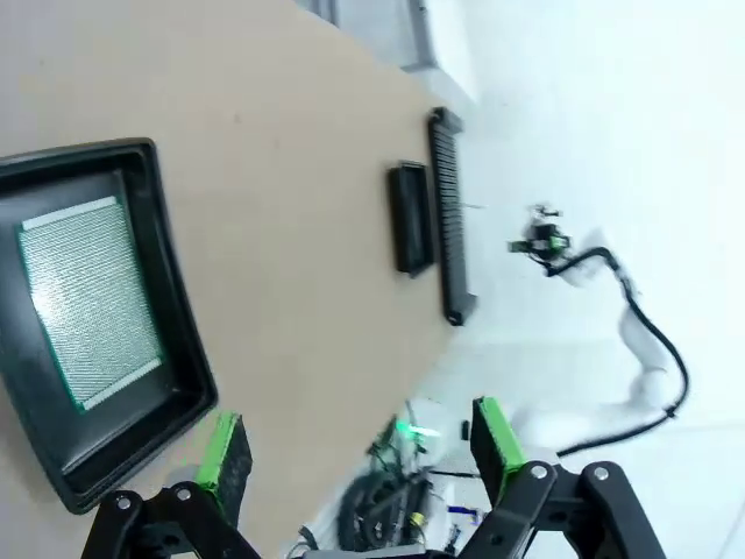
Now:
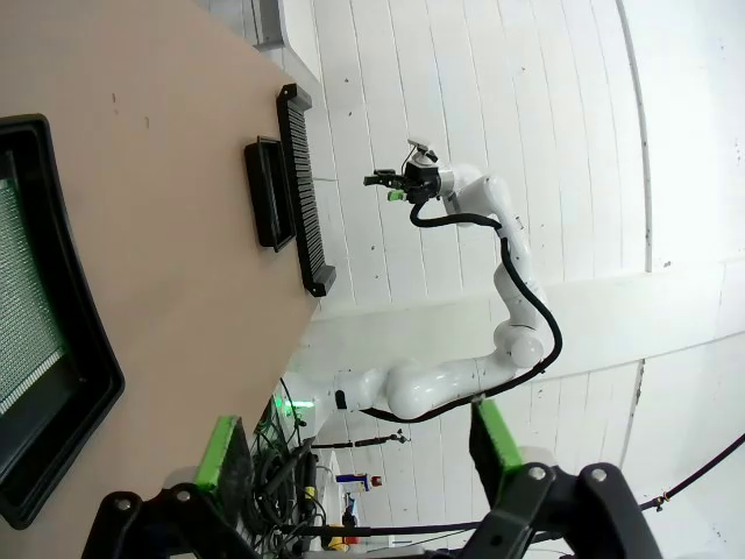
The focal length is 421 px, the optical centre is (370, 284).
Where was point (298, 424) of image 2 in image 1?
[418, 450]
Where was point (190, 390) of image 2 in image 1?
[296, 410]
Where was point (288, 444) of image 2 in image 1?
[403, 468]
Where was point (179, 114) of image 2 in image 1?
[313, 136]
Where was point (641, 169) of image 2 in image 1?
out of view
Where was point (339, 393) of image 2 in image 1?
[465, 425]
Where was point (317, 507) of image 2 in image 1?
[419, 534]
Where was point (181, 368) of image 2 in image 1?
[289, 387]
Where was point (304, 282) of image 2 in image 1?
[444, 310]
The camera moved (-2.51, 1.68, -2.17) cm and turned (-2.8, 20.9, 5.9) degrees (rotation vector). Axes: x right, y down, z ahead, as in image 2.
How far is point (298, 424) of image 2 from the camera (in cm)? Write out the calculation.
Match in image 1: (418, 450)
Lens distortion: too large to triangulate
Depth by eye ≈ 106.1 cm
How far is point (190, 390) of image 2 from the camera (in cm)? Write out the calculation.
Match in image 1: (296, 410)
Lens distortion: too large to triangulate
Depth by eye ≈ 39.4 cm
